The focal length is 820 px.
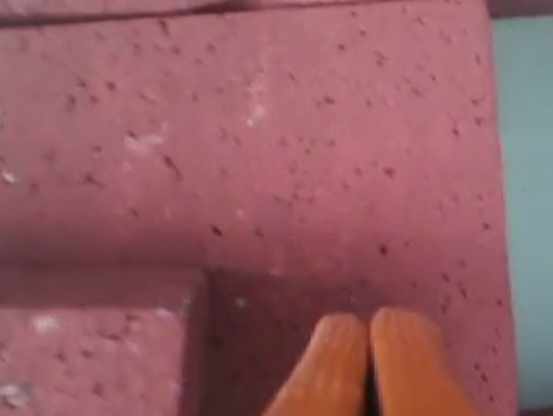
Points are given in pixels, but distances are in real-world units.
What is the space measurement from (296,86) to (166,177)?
0.04 meters

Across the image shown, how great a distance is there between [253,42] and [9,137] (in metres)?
0.06

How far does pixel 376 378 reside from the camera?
9.7 cm

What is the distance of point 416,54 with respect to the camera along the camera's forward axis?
185 mm

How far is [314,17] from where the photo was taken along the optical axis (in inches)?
7.28

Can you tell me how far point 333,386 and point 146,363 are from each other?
2.03 inches

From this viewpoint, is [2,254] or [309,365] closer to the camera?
[309,365]

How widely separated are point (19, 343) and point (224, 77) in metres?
0.07

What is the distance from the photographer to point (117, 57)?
0.19 m

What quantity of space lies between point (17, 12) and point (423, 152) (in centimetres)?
9.4

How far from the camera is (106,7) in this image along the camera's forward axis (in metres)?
0.18

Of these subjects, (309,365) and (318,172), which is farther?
(318,172)

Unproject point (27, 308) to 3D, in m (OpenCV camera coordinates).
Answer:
(-0.039, 0.016, 0.139)

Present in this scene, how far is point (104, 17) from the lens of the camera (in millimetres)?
187

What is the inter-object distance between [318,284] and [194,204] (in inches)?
1.30

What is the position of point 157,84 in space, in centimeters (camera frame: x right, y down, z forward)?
(-2.6, -2.8, 18.6)

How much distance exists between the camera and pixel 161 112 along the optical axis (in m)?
0.19

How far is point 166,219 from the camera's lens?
188 millimetres

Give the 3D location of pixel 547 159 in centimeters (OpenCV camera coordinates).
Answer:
(8.0, -1.4, 23.7)

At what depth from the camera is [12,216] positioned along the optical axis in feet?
0.62

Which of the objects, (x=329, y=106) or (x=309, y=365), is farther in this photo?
(x=329, y=106)
